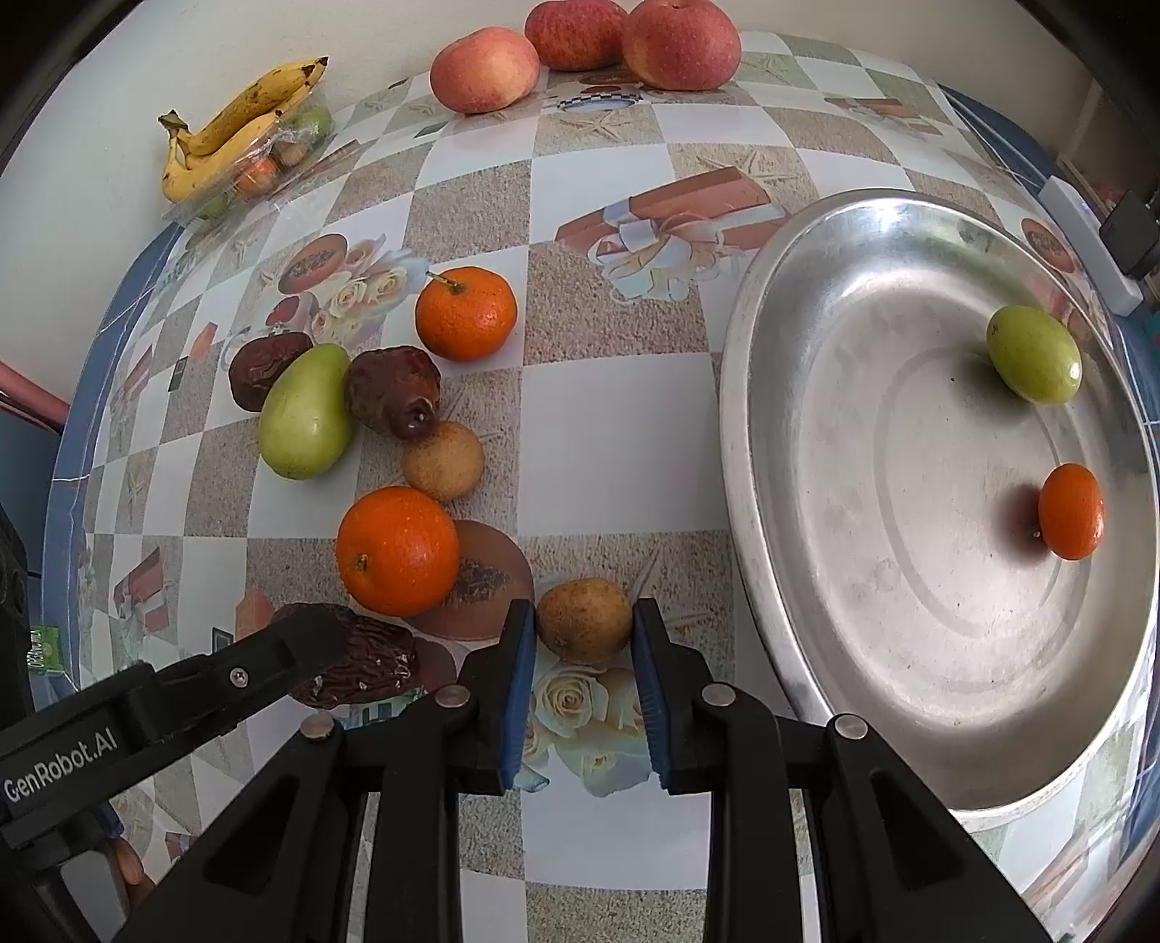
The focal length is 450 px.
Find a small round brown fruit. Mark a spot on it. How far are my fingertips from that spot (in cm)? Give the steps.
Where the fingertips would meet: at (581, 621), depth ≈ 12.9 cm
Small round brown fruit: at (586, 616), depth ≈ 11.3 cm
Forward = object depth - fingertip depth = 11.3 - 12.9 = -1.6 cm
Right of the fingertips ≈ 0.1 cm
Down from the fingertips ≈ -0.6 cm
Distance = √(forward² + right² + down²) = √((-1.6)² + 0.1² + (-0.6)²) = 1.7 cm
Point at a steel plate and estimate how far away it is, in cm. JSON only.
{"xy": [888, 469], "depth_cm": 12.2}
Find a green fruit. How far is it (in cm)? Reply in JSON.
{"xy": [304, 423], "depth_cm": 13.0}
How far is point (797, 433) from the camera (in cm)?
12.7
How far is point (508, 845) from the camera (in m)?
0.11
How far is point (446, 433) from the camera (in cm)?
12.8
